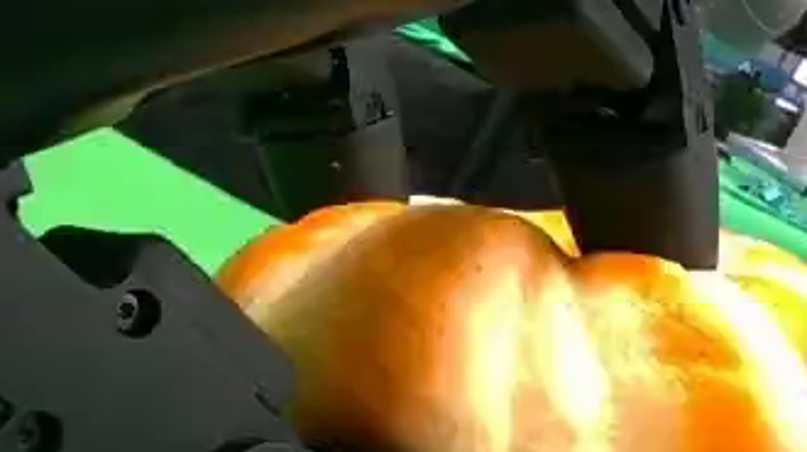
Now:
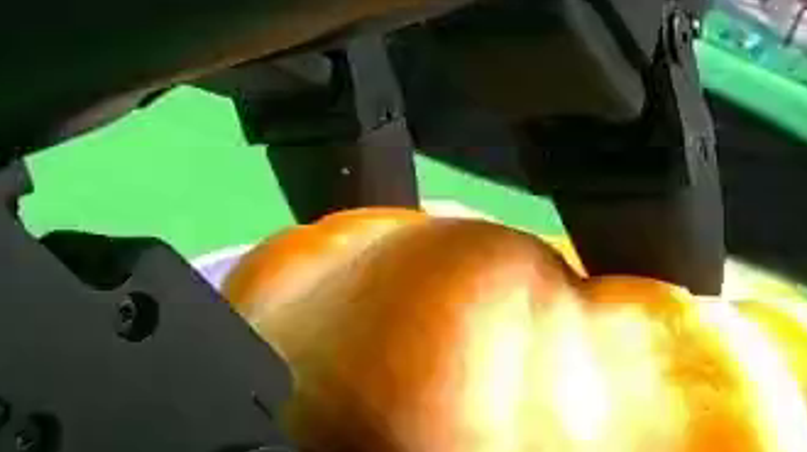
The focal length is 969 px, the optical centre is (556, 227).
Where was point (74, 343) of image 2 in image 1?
on the gripper
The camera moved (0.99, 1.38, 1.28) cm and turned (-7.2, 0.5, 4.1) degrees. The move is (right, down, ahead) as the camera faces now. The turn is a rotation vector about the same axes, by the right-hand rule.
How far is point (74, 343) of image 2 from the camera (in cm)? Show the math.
Same point in image 1: it moves with the camera, so can't triangulate
Estimated depth ≈ 7.9 cm
